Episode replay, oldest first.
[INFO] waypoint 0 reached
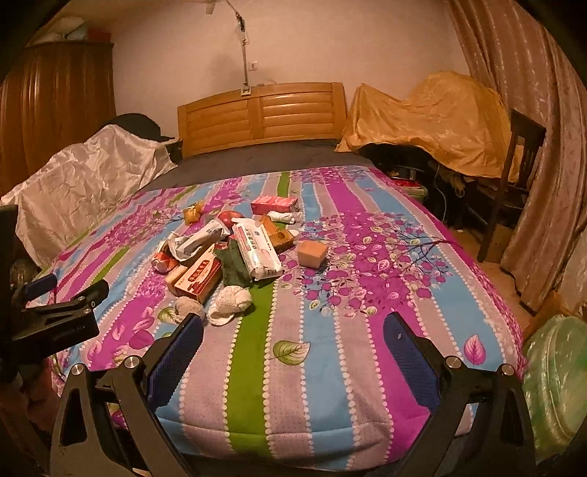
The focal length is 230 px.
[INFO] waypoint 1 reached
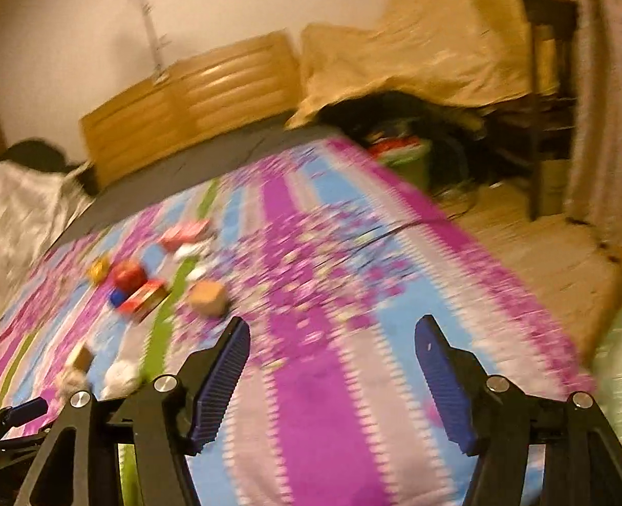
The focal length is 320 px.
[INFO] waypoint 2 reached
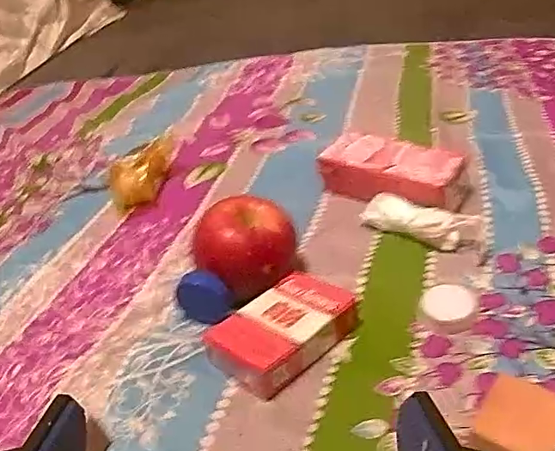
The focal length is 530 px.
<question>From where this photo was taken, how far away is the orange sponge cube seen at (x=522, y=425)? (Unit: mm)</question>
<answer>218 mm</answer>
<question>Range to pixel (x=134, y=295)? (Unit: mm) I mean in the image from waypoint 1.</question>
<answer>473 mm</answer>
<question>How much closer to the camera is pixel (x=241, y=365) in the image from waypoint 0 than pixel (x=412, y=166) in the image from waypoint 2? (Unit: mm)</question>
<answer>192 mm</answer>
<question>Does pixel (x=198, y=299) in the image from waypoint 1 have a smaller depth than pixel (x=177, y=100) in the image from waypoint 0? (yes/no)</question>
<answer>Yes</answer>
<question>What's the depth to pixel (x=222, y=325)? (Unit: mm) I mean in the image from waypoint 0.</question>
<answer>313 mm</answer>
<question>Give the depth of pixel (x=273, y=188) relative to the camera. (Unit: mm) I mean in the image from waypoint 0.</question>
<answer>830 mm</answer>
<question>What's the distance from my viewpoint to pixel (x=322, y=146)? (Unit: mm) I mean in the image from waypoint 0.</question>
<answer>1522 mm</answer>
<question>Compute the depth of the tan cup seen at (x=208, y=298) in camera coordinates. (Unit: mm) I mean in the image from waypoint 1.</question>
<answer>388 mm</answer>
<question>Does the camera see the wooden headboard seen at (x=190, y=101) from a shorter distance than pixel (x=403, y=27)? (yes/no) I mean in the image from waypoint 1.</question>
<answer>No</answer>
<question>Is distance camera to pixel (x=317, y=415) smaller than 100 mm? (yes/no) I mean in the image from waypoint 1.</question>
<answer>No</answer>
